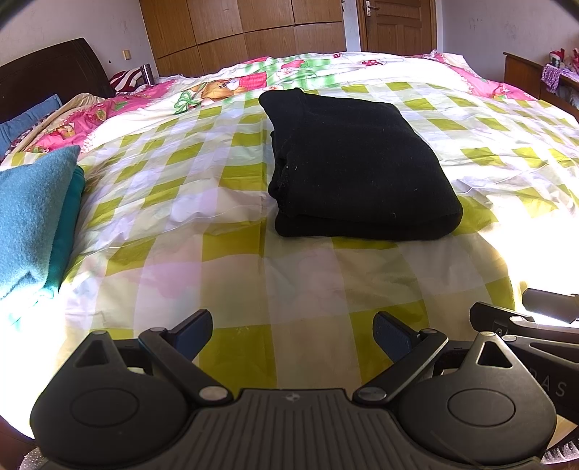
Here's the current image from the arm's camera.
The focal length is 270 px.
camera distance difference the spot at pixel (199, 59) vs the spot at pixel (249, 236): 1.570m.
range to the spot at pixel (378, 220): 0.203m.
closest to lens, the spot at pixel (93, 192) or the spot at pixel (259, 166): The spot at pixel (259, 166).
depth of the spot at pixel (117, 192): 0.353m.
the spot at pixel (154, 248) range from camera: 0.228m.
